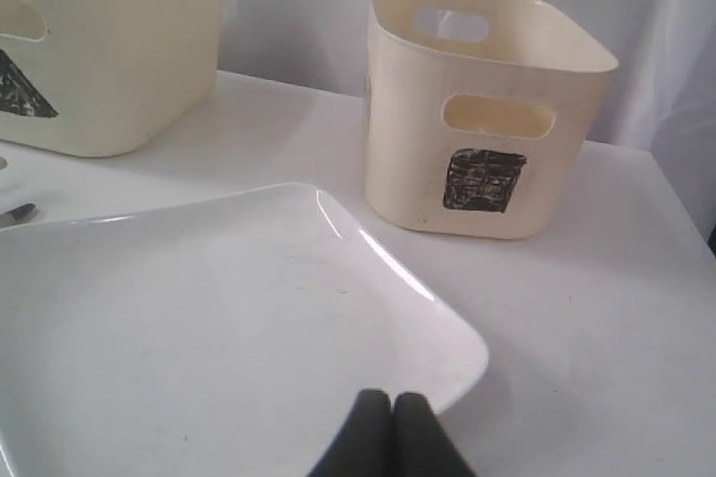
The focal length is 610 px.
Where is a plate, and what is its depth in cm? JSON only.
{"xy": [186, 356], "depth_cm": 35.2}
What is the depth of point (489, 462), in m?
0.32
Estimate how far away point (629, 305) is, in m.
0.46
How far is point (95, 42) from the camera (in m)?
0.44
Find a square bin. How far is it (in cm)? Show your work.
Location: (414, 162)
Edges: (368, 117), (591, 121)
Span in the image = √((591 − 368)² + (121 − 117)²) = 223 px
True span ≈ 15.9 cm
Distance from the camera = focal length × true span ÷ span in the image = 610 × 15.9 ÷ 223 = 43.5 cm
